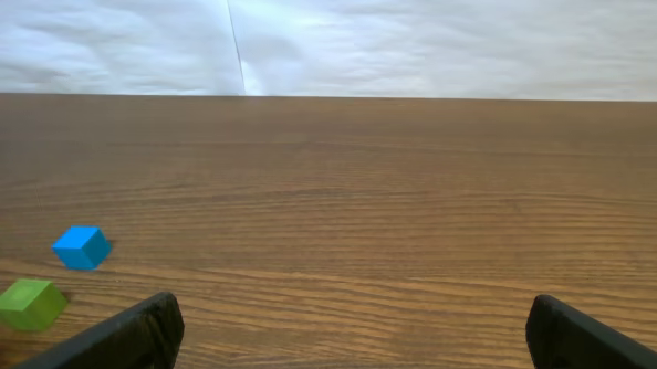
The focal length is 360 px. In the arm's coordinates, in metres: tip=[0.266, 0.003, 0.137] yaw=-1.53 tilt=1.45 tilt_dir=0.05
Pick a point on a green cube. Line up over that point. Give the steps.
Green cube: pixel (32, 304)
Spot straight below the gripper: below the picture
Offset right in the picture: about -0.227 m
Offset up in the picture: about 0.094 m
Picture right, in the arm's axes = (cos(yaw), sin(yaw)) = (cos(-1.53), sin(-1.53)) = (0.041, -0.999)
Picture up, in the arm's axes = (-sin(yaw), cos(yaw)) = (0.999, 0.041)
Move = offset right * picture right + offset up * picture up = -0.227 * (0.041, -0.999) + 0.094 * (0.999, 0.041) = (0.085, 0.231) m
Target = tip + move = (0.266, 0.003) + (0.085, 0.231) = (0.351, 0.234) m
Distance to move = sqrt(0.085^2 + 0.231^2) = 0.246 m
Lined up before the move (within 0.02 m)? 0.246 >= 0.02, so no
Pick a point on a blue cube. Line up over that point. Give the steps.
Blue cube: pixel (82, 246)
Spot straight below the gripper: below the picture
Offset right in the picture: about -0.231 m
Offset up in the picture: about 0.154 m
Picture right, in the arm's axes = (cos(yaw), sin(yaw)) = (cos(-1.53), sin(-1.53)) = (0.041, -0.999)
Picture up, in the arm's axes = (-sin(yaw), cos(yaw)) = (0.999, 0.041)
Move = offset right * picture right + offset up * picture up = -0.231 * (0.041, -0.999) + 0.154 * (0.999, 0.041) = (0.144, 0.237) m
Target = tip + move = (0.266, 0.003) + (0.144, 0.237) = (0.410, 0.240) m
Distance to move = sqrt(0.144^2 + 0.237^2) = 0.277 m
Lined up before the move (within 0.02 m)? 0.277 >= 0.02, so no
